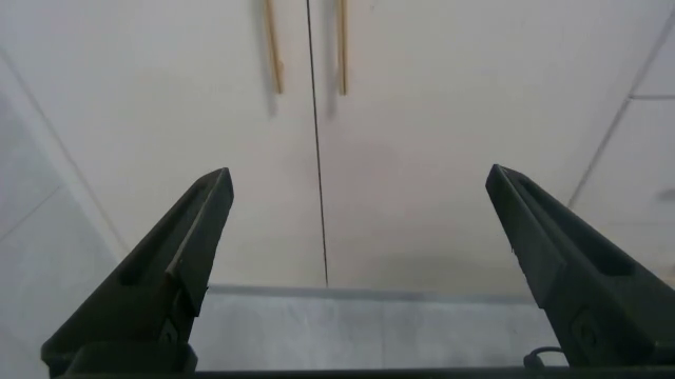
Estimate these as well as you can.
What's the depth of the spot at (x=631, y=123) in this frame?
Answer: Maybe 47.2 centimeters.
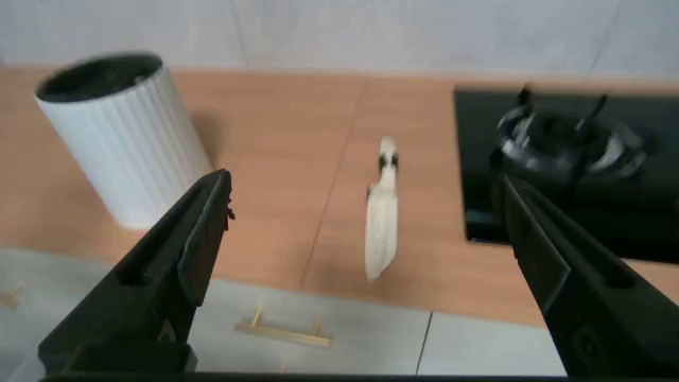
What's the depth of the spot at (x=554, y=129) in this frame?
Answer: Maybe 57.5 centimeters.
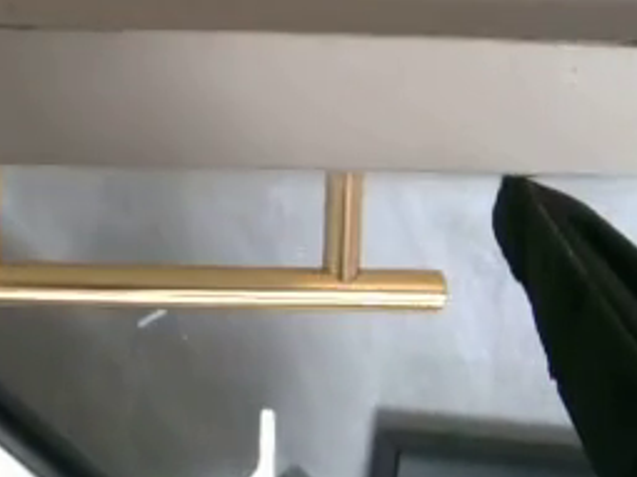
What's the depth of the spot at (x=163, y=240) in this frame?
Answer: Maybe 66.6 centimeters.
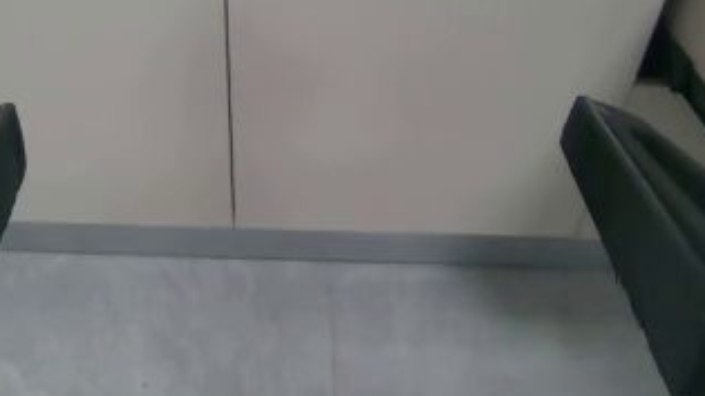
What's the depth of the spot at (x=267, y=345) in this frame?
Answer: Maybe 96.1 centimeters.
